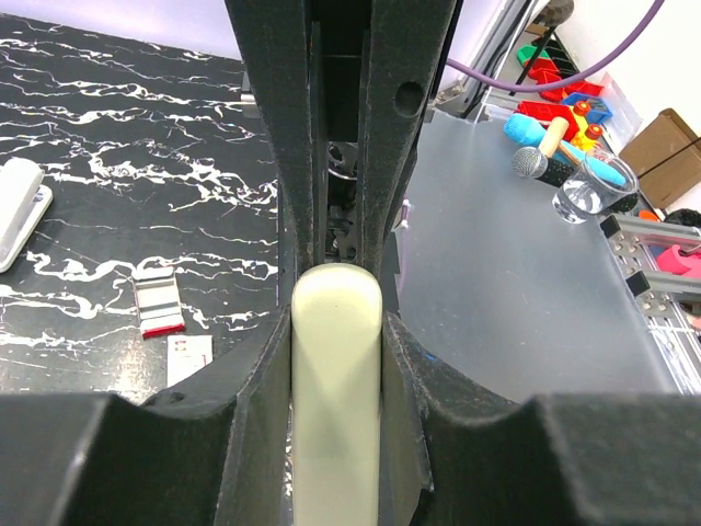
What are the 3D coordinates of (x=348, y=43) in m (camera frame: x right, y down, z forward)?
(0.002, -0.070, 0.134)

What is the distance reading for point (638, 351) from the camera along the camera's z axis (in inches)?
22.53

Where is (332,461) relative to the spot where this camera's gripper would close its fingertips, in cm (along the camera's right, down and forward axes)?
(-0.1, 4.4, -1.4)

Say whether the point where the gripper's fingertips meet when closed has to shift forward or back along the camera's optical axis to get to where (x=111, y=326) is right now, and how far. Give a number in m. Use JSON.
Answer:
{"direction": "forward", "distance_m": 0.247}

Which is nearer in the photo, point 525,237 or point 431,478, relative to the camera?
point 431,478

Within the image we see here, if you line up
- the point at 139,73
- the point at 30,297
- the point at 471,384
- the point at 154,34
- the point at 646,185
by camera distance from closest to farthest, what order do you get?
the point at 471,384 → the point at 30,297 → the point at 139,73 → the point at 154,34 → the point at 646,185

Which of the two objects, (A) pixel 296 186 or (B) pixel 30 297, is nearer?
(A) pixel 296 186

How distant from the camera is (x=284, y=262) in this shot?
0.489m

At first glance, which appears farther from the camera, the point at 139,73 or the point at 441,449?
the point at 139,73

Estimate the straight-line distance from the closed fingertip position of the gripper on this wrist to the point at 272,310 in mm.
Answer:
312

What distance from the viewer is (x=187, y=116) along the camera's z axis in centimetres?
56.9

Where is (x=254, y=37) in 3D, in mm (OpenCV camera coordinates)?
(-23, -59, 110)

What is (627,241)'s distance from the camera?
2.249 ft

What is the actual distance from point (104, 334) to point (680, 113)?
267.0 centimetres

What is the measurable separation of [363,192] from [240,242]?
0.373 meters

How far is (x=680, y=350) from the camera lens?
1.950ft

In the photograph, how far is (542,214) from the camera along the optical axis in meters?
0.672

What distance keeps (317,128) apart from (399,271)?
1.348ft

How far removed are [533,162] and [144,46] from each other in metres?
0.615

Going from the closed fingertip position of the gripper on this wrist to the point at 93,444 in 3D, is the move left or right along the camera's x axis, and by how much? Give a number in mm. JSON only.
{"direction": "left", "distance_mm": 17}

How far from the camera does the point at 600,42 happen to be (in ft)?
8.294

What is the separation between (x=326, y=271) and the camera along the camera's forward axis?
0.422 ft

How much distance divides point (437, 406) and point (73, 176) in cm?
52.6

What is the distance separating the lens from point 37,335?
374 mm

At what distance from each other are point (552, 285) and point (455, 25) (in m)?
0.554

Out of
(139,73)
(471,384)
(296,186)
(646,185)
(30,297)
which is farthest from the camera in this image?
(646,185)

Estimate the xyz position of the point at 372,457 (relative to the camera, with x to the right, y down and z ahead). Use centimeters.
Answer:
(1.0, 6.1, 13.7)
